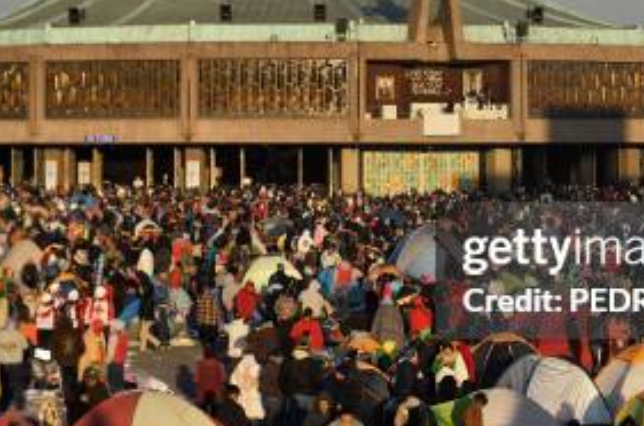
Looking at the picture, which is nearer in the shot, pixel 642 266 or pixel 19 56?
pixel 642 266

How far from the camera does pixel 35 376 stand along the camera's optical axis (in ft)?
58.5

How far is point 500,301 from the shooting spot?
20.8m

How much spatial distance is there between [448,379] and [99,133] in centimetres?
4743

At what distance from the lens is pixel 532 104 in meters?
64.8

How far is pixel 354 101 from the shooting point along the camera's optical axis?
2498 inches

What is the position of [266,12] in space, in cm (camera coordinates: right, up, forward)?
(-188, 684, 6974)

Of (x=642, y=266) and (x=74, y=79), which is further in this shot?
(x=74, y=79)

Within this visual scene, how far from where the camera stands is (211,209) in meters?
39.5

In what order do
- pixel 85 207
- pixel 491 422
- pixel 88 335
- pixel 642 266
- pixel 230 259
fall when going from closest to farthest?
1. pixel 491 422
2. pixel 88 335
3. pixel 642 266
4. pixel 230 259
5. pixel 85 207

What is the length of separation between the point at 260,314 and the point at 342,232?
901 cm

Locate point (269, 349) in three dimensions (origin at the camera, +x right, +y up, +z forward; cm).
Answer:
(-51, -131, 1975)

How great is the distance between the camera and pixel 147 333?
2469 cm

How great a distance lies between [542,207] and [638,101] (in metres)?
33.2

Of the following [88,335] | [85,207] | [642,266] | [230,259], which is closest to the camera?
[88,335]

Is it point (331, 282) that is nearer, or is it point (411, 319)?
point (411, 319)

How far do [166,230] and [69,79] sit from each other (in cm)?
3329

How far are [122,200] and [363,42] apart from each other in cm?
2134

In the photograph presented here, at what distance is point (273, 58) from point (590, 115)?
10404mm

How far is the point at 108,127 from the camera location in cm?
6465

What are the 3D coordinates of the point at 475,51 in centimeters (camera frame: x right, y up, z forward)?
(484, 509, 6442)

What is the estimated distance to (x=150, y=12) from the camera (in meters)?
69.8

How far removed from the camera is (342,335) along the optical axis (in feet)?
69.4
